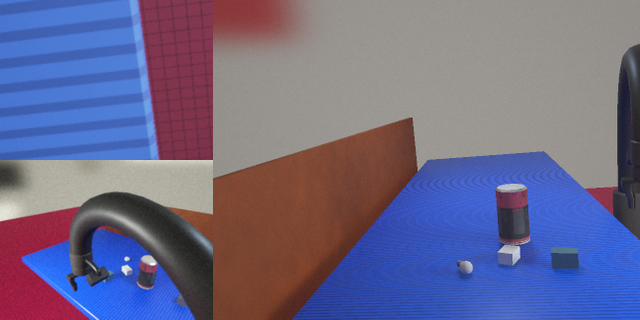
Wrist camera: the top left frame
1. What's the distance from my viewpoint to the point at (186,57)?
About 129cm.
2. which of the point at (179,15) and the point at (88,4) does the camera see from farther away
The point at (179,15) is deeper.
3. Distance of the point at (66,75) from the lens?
About 19cm.
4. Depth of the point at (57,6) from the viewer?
Around 18cm.
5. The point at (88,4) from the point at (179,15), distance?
About 107cm.
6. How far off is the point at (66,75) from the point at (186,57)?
About 112cm apart.
